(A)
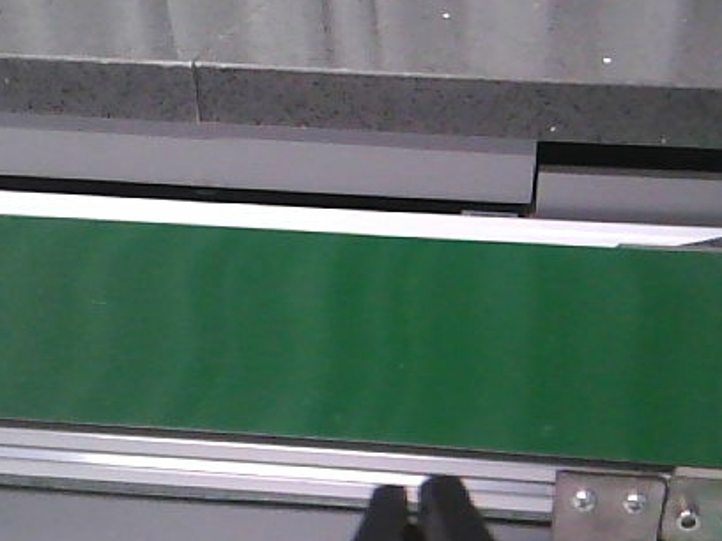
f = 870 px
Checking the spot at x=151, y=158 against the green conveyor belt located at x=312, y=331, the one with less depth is the green conveyor belt located at x=312, y=331.
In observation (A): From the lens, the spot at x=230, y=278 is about 37.5 cm away.
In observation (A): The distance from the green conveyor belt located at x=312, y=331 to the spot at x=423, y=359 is 4.7 cm.
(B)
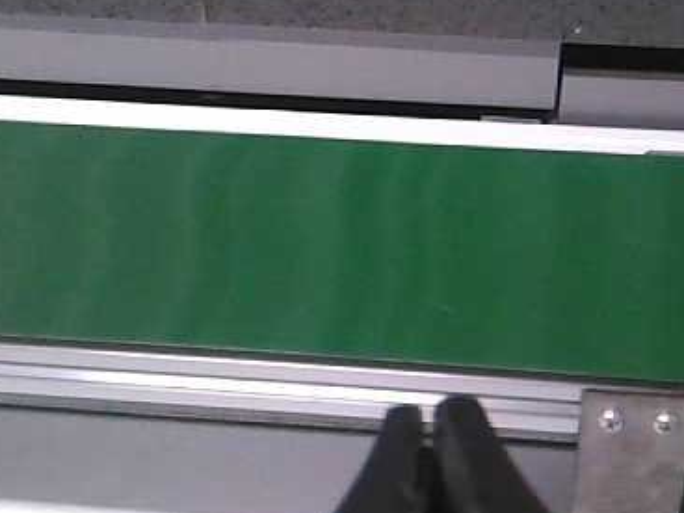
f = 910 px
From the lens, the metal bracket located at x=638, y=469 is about 28.1 cm away.
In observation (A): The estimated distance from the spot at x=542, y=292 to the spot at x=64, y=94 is 36.7 cm.
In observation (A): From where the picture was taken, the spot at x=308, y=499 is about 29.2 cm away.
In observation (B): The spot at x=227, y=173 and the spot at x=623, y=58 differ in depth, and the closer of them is the spot at x=227, y=173.
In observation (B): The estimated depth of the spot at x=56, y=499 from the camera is 33.9 cm.
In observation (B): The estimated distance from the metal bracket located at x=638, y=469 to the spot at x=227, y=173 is 20.0 cm.
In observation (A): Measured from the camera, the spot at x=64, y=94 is 58.2 cm away.
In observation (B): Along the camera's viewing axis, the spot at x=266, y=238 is 34.3 cm out.
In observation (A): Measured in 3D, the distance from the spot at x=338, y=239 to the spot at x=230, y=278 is 5.8 cm.
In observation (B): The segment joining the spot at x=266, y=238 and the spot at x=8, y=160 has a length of 13.0 cm.
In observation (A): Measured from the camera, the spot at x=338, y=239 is 40.7 cm away.
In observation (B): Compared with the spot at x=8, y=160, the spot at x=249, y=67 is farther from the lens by 19.5 cm.
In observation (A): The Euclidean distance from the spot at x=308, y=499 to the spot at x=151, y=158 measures 37.6 cm.
